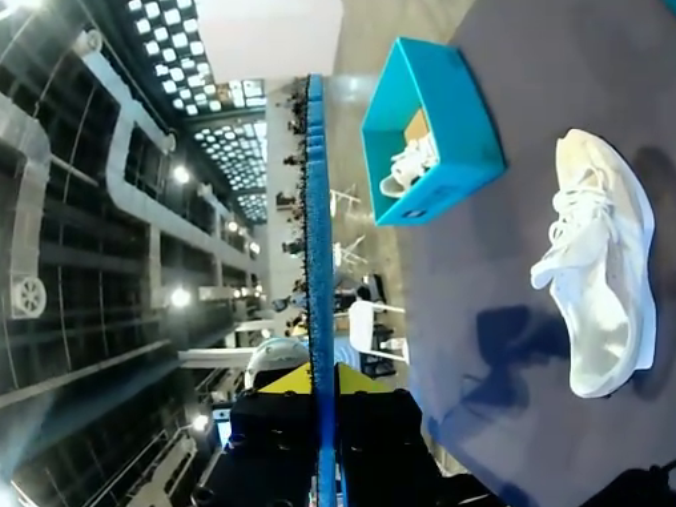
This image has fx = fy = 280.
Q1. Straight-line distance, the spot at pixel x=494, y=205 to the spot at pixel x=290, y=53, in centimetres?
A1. 610.1

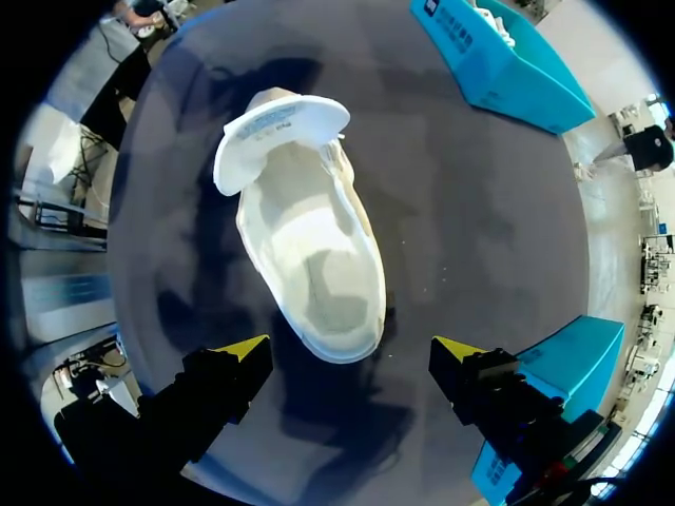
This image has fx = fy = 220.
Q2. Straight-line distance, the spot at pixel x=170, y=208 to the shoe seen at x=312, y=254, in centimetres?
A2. 21.6

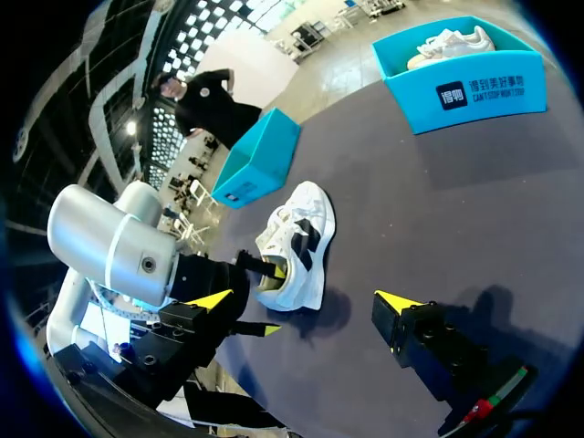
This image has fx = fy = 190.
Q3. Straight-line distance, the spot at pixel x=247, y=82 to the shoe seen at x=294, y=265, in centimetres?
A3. 619.6

